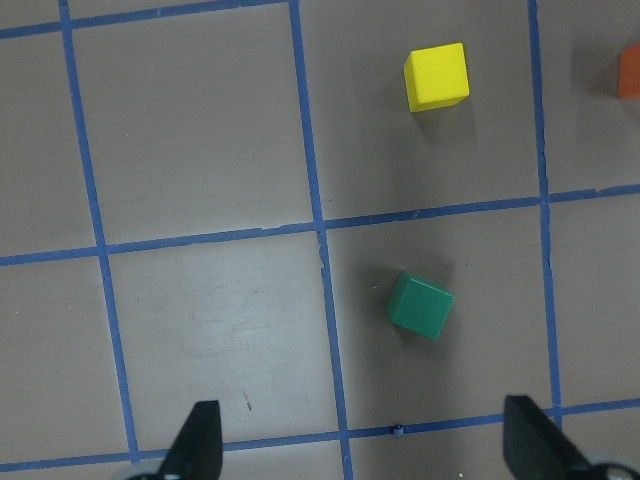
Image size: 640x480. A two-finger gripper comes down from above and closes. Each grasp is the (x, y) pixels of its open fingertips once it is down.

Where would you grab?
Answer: [[397, 88], [468, 75]]

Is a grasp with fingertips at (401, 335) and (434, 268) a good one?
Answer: Yes

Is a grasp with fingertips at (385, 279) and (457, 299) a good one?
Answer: Yes

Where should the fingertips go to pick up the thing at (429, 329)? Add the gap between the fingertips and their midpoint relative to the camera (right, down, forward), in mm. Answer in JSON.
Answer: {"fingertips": [[383, 286], [451, 314]], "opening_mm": 76, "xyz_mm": [98, 61, 481]}

